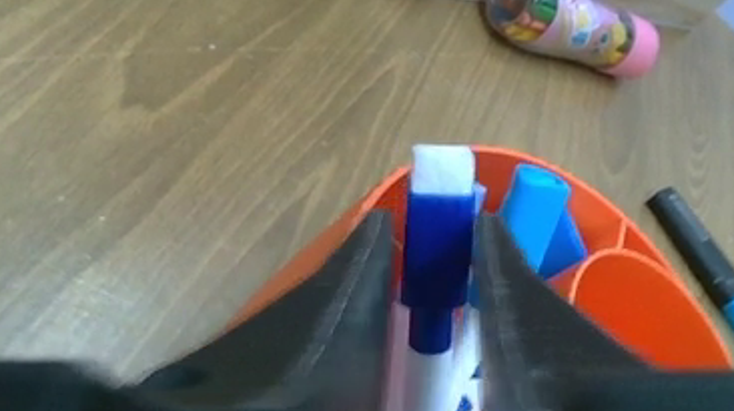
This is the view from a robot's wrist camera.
**How far should you strafe to line up with the blue cap at (x=440, y=221)?**
Right: 0.1 centimeters.

**Tell me how far into the scene the blue cap at (x=440, y=221) sits, measured from the camera.**
14.5 centimeters.

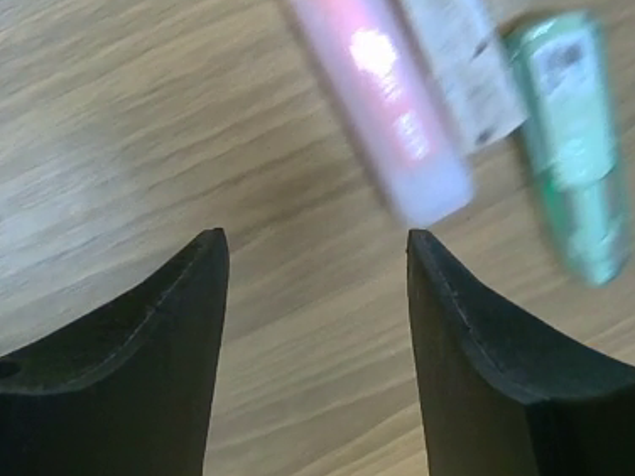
**How far should you strafe to line up with the pale green marker at (x=573, y=146)?**
Right: 7.2 centimeters.

**Tell me how far into the scene the yellow-capped pink highlighter at (x=338, y=36) sits, measured from the camera.**
16.8 centimeters.

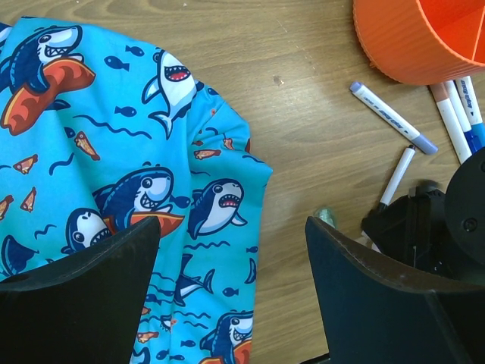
**How far should you strafe to line up with the purple-capped white marker at (x=392, y=117)?**
Right: 16.2 centimeters.

**Tell me how far into the scene the shark-print cloth at (x=114, y=189) sits, measured from the camera.**
23.6 centimeters.

